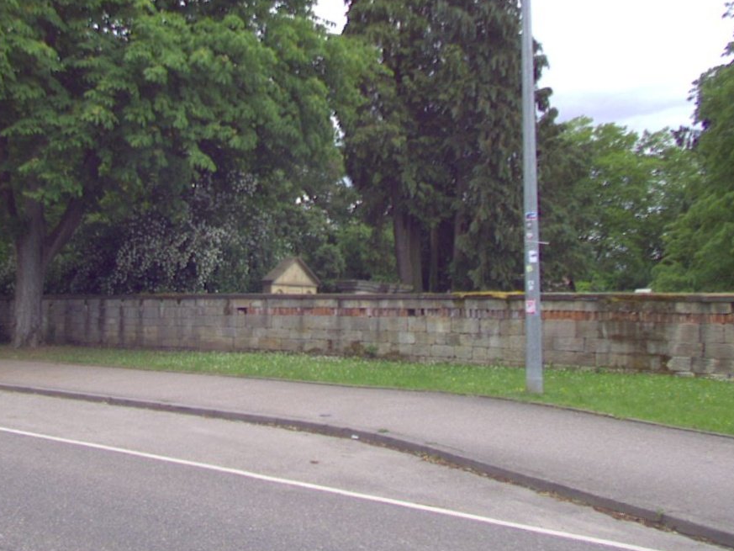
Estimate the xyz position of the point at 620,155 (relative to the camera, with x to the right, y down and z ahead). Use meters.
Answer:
(17.27, -8.15, 62.79)

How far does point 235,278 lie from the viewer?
20.8 meters

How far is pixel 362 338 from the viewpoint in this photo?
1700 centimetres

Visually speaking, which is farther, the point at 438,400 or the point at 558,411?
the point at 438,400

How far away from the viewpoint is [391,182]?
2868 cm

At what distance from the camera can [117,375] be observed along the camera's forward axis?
15.2 meters

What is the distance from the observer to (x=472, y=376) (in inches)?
581

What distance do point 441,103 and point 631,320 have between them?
13.4 metres

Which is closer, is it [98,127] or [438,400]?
[438,400]

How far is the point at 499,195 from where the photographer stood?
27134 millimetres

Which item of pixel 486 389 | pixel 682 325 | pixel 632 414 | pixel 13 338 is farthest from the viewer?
pixel 13 338

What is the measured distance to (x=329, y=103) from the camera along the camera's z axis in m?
20.5

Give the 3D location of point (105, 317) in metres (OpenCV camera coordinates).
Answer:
(-6.60, 1.04, 20.52)

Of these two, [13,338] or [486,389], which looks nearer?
[486,389]

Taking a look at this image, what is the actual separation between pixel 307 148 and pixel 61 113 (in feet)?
18.6

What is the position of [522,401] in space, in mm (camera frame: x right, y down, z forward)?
(1973, 1611, 11624)

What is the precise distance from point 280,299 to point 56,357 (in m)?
5.63

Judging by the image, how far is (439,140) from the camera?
91.0 feet

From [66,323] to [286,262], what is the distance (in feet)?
19.9

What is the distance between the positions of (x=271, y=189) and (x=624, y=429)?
1621 centimetres

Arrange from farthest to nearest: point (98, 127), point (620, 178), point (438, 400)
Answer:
point (620, 178) → point (98, 127) → point (438, 400)

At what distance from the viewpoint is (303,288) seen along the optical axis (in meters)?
21.8

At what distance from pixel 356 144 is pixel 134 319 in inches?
377
